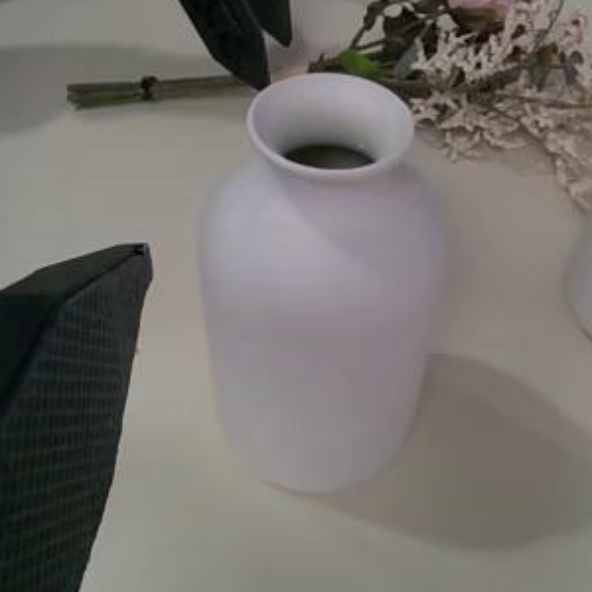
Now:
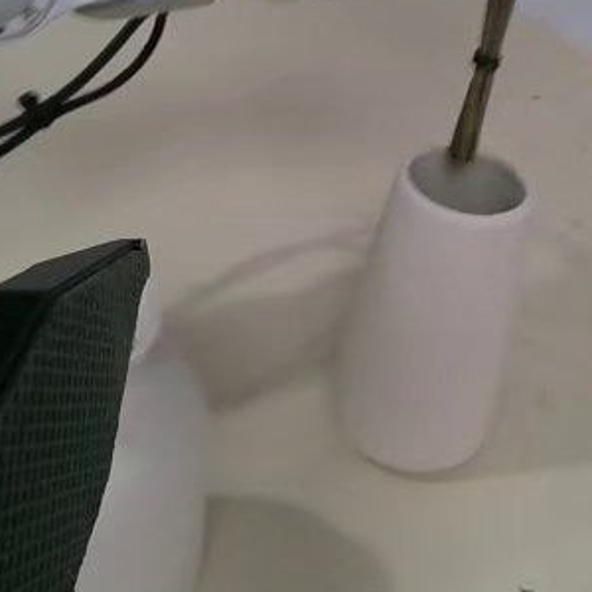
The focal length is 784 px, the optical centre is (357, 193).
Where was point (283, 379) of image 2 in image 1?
[519, 250]
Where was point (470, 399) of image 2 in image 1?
out of view
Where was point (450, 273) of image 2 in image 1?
out of view
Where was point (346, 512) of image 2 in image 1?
[570, 393]
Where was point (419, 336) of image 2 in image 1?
out of view
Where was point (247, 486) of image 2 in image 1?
[469, 346]
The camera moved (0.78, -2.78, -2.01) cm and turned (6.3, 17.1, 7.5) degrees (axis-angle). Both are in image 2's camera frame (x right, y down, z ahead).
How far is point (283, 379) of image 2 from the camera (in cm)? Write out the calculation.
Same point in image 1: (519, 250)
Lens distortion: small
Without the rotation = (519, 250) rotated by (-6.3, -17.1, -7.5) degrees = (295, 330)
Disparity in y = 330 − 379 = -49 px
Pixels from centre = 330 − 193 = 137 px
Depth = (focal length × move down − pixels from centre × move ahead) ÷ disparity = (784 × (-2.78) − 137 × (-2.01)) ÷ (-49) = (-2179.52 − (-275.37)) ÷ (-49) = -1904.15 ÷ (-49) = 38.9 cm
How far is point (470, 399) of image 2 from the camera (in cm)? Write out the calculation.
Same point in image 1: out of view, so can't triangulate
Estimated depth ≈ 32.7 cm
